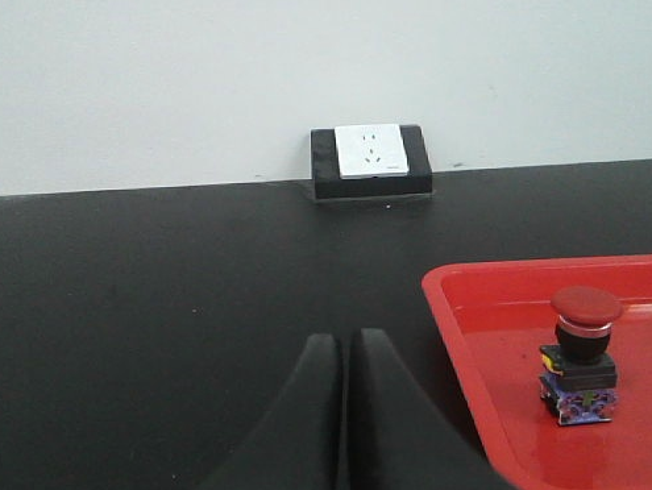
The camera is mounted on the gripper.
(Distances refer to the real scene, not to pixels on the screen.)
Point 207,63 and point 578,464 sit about 63.9cm from each other.
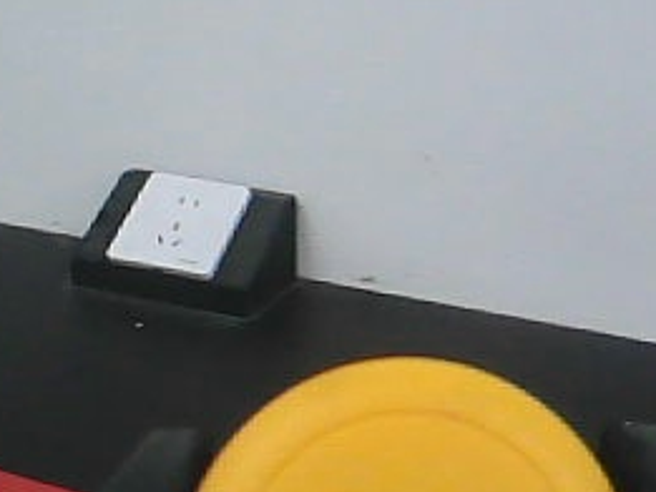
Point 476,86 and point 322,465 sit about 79.1cm from each other.
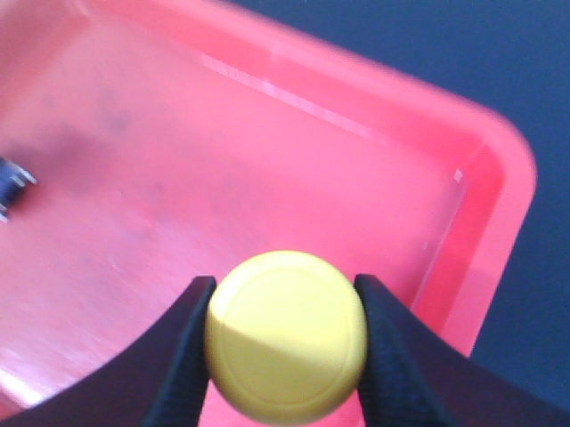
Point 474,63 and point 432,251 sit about 12.7cm from each other.
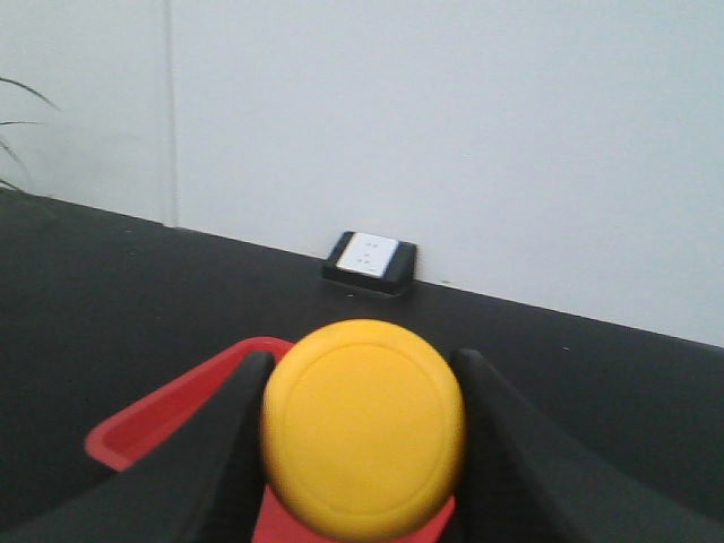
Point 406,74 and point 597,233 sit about 39.5cm from each other.
